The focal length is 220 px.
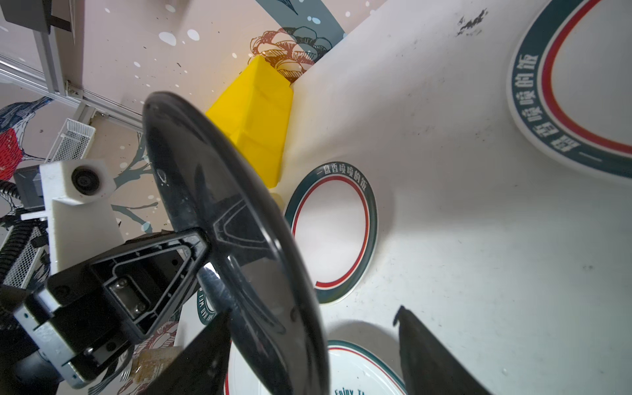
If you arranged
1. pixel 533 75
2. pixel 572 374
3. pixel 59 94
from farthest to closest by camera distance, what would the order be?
pixel 59 94 > pixel 533 75 > pixel 572 374

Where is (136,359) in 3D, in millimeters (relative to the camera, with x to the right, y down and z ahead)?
(-409, 355, 506)

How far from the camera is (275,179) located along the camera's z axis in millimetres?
434

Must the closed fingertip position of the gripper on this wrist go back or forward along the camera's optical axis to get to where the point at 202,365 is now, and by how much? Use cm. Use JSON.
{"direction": "back", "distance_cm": 2.5}

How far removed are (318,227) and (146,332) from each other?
0.217m

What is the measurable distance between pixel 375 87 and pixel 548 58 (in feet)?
0.584

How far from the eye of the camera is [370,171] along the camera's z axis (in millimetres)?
286

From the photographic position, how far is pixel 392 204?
0.252 metres

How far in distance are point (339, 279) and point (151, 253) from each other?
0.196m

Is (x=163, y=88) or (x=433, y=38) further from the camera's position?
(x=163, y=88)

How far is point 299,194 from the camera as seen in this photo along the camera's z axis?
0.372 m

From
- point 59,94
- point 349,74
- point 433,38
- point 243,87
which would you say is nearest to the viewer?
point 433,38

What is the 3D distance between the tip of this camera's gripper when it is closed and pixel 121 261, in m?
0.148

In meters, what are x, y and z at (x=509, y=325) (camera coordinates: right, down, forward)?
(0.140, 0.088, 0.159)

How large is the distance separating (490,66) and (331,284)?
0.276m

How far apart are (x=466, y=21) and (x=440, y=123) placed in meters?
0.114

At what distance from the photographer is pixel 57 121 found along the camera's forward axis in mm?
587

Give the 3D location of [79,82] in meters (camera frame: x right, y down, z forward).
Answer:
(-0.636, -0.282, 0.596)

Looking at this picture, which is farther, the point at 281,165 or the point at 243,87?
the point at 243,87

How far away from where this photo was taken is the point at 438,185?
8.67 inches

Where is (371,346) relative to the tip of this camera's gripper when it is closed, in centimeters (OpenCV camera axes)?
(5.9, 9.4, 13.1)

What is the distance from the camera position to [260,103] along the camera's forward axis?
0.415 m

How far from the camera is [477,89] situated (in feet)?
0.715

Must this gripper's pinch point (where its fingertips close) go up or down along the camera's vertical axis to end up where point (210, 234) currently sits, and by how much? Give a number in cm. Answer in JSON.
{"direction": "up", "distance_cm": 2.5}

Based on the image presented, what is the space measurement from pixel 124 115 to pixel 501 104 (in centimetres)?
90.0

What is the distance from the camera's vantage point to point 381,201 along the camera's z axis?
0.262m

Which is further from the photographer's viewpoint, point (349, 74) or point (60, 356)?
point (349, 74)
